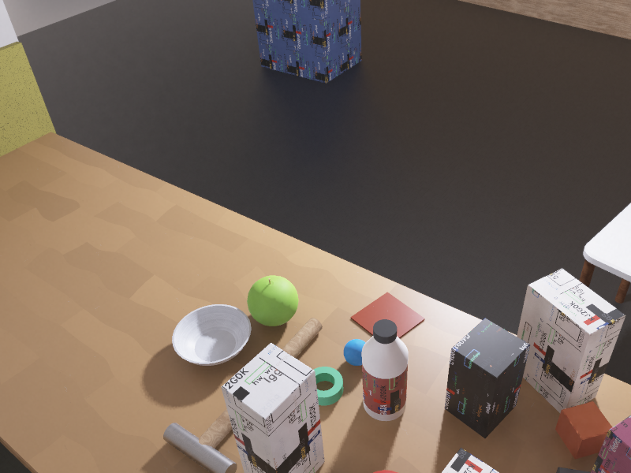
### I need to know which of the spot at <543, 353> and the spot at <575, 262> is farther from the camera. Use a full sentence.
Of the two, the spot at <543, 353> and the spot at <575, 262>, the farther is the spot at <575, 262>.

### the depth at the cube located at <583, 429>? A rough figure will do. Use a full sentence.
Measured from the camera, the cube located at <583, 429> is 0.74 metres away.

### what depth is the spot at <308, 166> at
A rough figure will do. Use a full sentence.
From the viewpoint of this photo, the spot at <308, 166> is 2.85 metres away.

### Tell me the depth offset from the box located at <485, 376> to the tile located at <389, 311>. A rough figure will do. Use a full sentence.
The tile located at <389, 311> is more remote from the camera than the box located at <485, 376> by 0.25 metres.

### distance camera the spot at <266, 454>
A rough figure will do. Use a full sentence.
The spot at <266, 454> has a depth from the camera of 0.67 metres.

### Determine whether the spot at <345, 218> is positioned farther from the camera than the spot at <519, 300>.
yes

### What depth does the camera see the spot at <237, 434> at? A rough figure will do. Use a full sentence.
The camera's distance to the spot at <237, 434> comes out to 0.71 metres.

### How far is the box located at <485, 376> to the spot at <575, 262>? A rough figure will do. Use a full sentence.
The box located at <485, 376> and the spot at <575, 262> are 1.67 metres apart.

